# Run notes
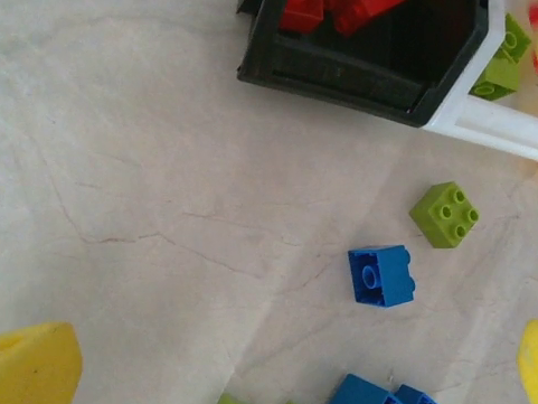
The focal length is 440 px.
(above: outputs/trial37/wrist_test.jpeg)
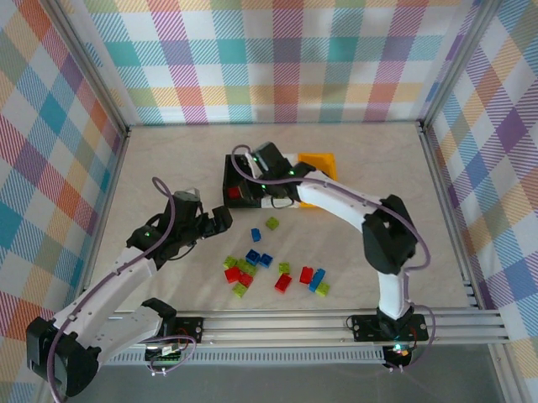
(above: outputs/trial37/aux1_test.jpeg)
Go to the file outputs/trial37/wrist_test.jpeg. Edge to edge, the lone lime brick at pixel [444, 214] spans 35mm.
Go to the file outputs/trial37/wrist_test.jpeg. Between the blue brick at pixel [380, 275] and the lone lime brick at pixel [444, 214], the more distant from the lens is the lone lime brick.
